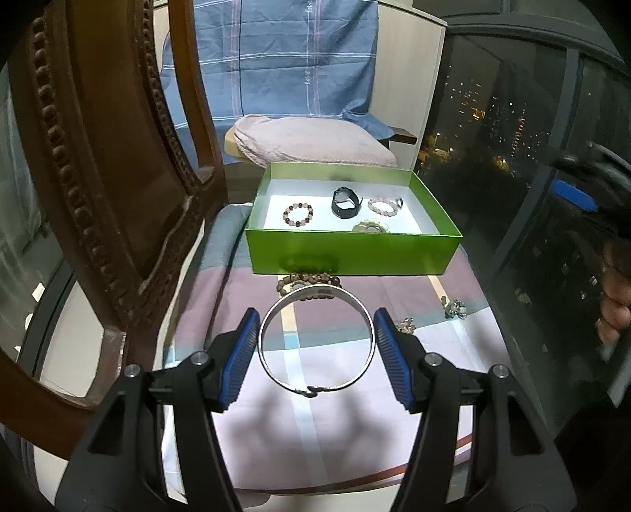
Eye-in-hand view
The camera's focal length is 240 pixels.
Of the two, the striped cloth at (339, 418) and the surface at (297, 51), the one nearest the camera is the striped cloth at (339, 418).
The Euclidean distance from the surface at (174, 153) to the striped cloth at (339, 418) measures 31 cm.
From where the picture was taken, the surface at (171, 225) is about 21 cm away.
